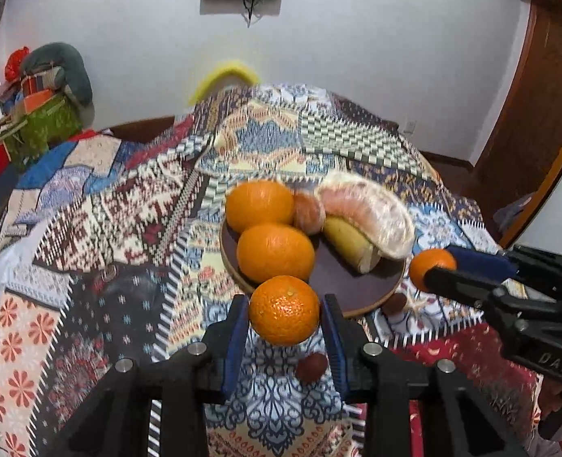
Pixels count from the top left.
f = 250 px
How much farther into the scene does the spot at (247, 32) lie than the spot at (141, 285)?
about 823 mm
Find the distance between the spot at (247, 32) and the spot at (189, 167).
about 1153 mm
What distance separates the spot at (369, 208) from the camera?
about 228 mm
